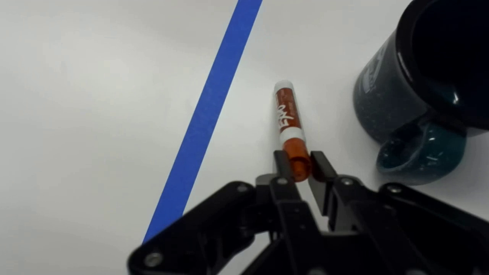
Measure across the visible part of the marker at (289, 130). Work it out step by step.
Physical size: about 1.5 cm
Endpoints: (279, 133), (302, 128)
Apparent size = sqrt((302 - 279)^2 + (133 - 128)^2) = 24 px
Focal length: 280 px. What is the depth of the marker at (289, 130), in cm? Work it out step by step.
Depth = focal length * physical size / apparent size = 280 * 1.5 / 24 = 17.5 cm
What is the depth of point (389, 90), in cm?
19.4
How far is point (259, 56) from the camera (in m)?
0.273
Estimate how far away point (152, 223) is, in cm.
23.9
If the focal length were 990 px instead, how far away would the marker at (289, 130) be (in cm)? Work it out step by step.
Depth = focal length * physical size / apparent size = 990 * 1.5 / 24 = 61.9 cm
